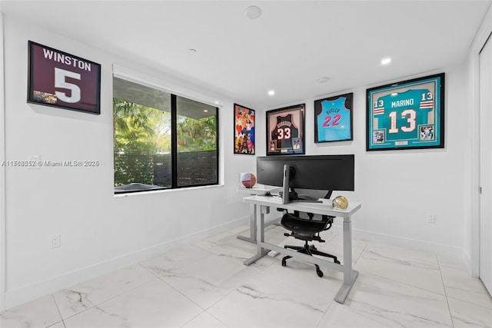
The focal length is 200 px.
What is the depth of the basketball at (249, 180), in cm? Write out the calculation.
Opposite edges: (248, 172), (248, 188)
True span ≈ 26.3 cm
Apparent span = 188 - 172 = 16 px
Depth = focal length × true span / apparent span = 200 × 26.3 / 16 = 328.8 cm
